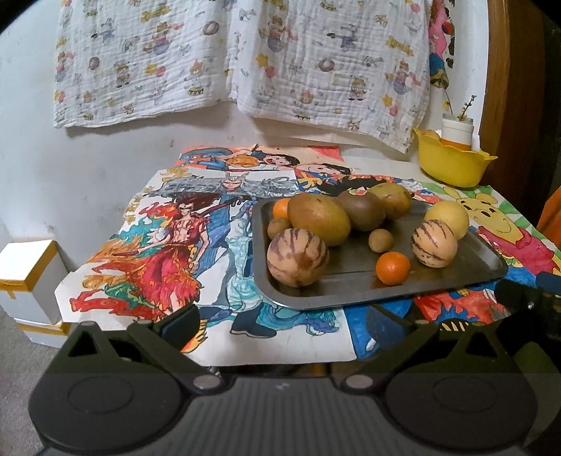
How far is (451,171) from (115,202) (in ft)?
2.838

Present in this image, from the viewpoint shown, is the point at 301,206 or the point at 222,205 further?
the point at 222,205

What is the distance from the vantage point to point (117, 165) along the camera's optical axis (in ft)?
1.862

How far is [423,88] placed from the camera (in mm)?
483

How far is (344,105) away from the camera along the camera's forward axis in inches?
20.56

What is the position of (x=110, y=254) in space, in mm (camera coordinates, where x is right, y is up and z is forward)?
(-191, -13, 242)

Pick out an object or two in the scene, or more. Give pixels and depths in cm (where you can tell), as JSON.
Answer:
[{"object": "yellow bowl", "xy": [452, 163], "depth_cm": 45.5}, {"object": "yellow round fruit", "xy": [447, 219]}, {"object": "grey metal tray", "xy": [466, 277], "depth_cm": 21.9}, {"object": "large green-brown fruit", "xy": [318, 219], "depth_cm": 25.4}]

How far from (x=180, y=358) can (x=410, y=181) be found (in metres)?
0.543

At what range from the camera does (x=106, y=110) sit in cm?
46.8

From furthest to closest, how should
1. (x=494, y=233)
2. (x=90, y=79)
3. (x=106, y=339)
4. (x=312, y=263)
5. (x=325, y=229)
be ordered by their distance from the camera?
(x=90, y=79), (x=494, y=233), (x=325, y=229), (x=312, y=263), (x=106, y=339)

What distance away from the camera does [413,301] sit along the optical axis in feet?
0.694

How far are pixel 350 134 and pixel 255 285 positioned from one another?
0.507m

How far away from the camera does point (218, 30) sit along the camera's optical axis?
0.399 meters

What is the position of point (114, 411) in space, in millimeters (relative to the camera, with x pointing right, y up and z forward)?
(-38, -38, 39)

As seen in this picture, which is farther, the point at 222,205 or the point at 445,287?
the point at 222,205

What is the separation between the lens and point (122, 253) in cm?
25.3

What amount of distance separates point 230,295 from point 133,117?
541 millimetres

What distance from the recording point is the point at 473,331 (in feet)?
0.238
